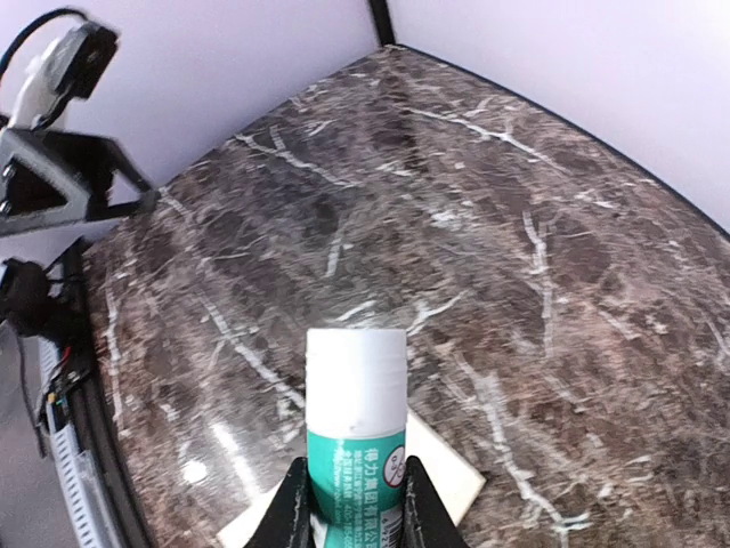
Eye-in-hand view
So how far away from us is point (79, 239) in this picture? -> 60.4 cm
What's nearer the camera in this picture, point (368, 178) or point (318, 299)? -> point (318, 299)
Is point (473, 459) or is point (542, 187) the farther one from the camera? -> point (542, 187)
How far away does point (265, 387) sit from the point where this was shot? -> 37.5 cm
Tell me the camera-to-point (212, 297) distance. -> 45.1 cm
